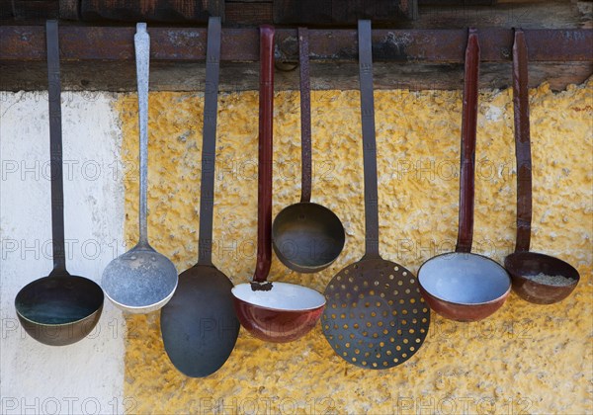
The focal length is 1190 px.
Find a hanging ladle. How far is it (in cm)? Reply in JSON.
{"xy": [202, 284], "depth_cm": 141.3}
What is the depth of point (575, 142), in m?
1.46
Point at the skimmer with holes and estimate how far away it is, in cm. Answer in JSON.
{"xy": [375, 282], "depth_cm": 141.6}
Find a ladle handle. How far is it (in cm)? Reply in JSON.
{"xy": [265, 155], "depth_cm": 139.9}
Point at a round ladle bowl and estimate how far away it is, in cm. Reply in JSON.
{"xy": [278, 310], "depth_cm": 133.6}
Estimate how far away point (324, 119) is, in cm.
145.5
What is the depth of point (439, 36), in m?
1.41
